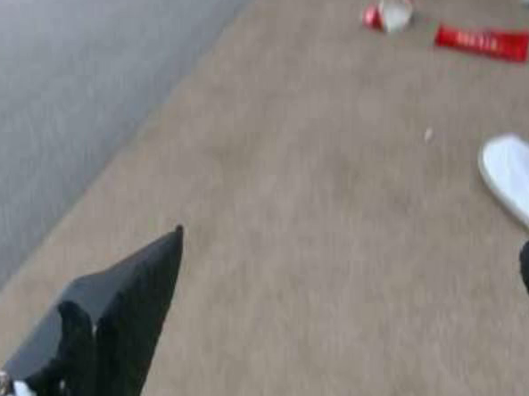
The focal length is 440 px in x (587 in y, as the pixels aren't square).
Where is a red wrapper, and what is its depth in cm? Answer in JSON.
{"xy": [502, 45], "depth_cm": 98.2}
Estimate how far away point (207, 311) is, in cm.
62.5
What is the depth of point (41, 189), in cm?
90.8
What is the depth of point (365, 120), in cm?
90.7
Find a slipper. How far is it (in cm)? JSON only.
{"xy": [514, 171], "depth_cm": 68.4}
